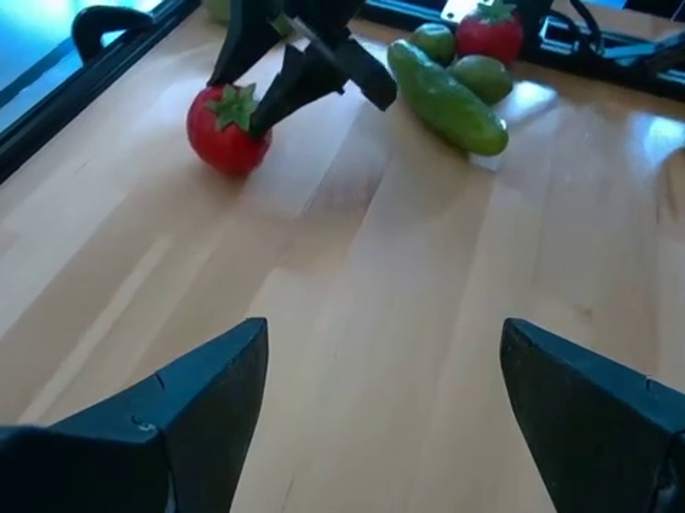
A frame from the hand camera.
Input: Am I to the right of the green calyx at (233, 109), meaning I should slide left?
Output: yes
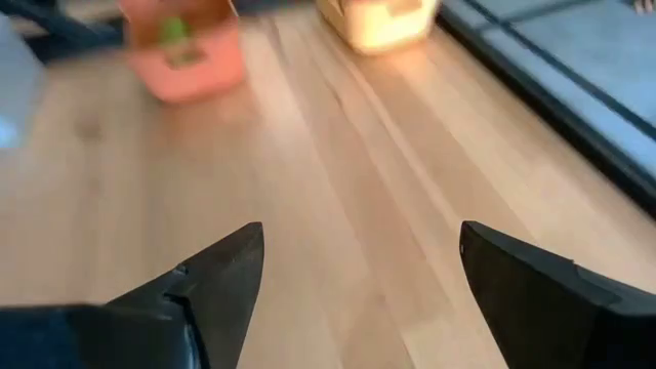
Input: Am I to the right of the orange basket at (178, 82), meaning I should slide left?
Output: yes
